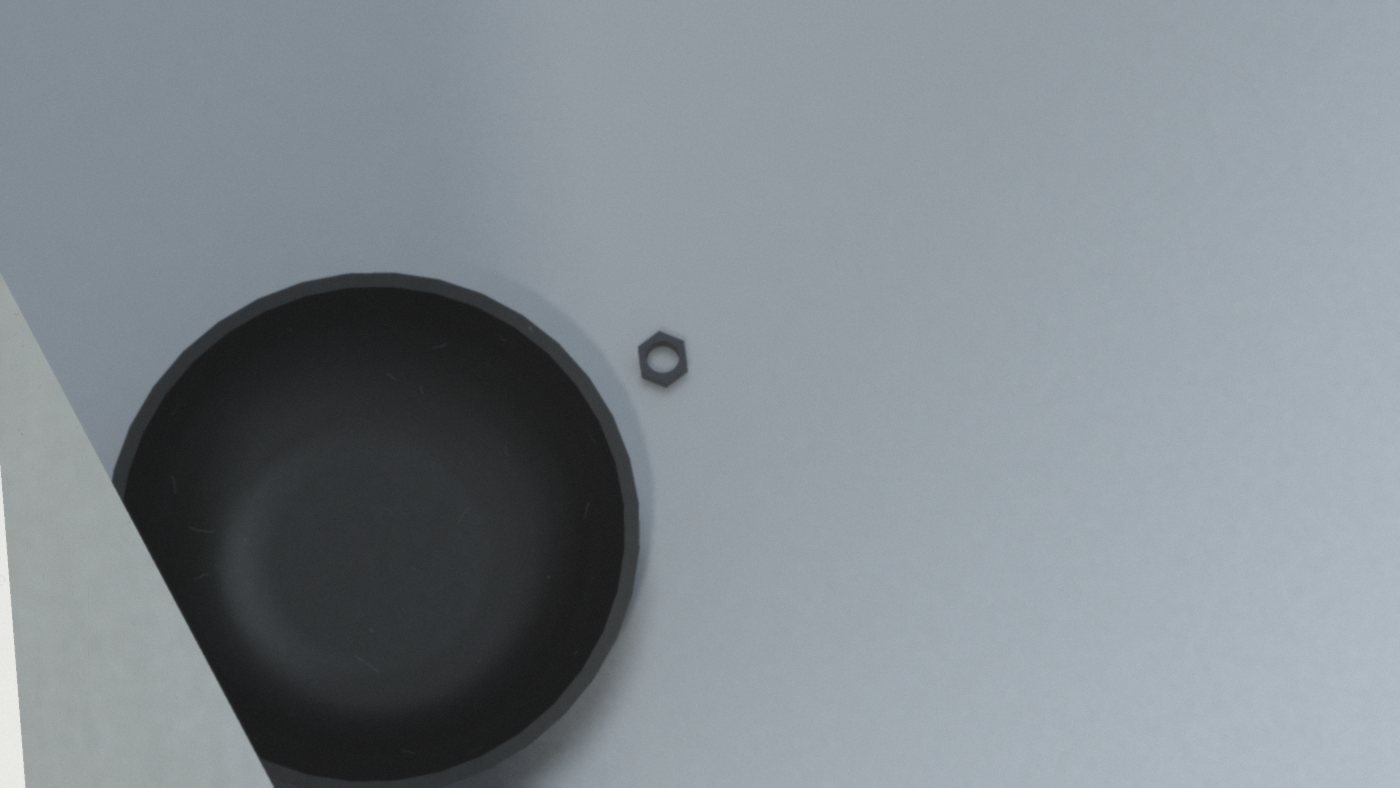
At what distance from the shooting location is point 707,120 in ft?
3.579

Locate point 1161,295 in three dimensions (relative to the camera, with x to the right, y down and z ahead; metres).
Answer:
(0.095, -0.020, 1.082)

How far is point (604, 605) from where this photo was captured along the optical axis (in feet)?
3.420

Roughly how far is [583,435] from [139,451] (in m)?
0.089

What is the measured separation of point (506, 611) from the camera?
1.063 metres

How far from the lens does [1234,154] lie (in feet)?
3.573

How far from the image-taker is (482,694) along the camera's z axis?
41.50 inches

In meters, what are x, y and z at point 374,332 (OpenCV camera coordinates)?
(-0.066, -0.012, 1.063)

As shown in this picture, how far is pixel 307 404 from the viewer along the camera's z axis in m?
1.070

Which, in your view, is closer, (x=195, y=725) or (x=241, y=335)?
(x=195, y=725)

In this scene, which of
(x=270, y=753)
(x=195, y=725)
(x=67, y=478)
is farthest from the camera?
(x=270, y=753)

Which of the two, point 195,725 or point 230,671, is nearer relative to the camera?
point 195,725

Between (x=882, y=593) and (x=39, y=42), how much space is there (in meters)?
0.211

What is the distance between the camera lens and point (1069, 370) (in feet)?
3.539

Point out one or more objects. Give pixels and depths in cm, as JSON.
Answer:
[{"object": "bowl", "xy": [386, 526], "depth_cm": 106.8}]

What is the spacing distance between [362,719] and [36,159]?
138mm

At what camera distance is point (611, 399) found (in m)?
1.078

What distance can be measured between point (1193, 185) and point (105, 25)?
0.753 ft
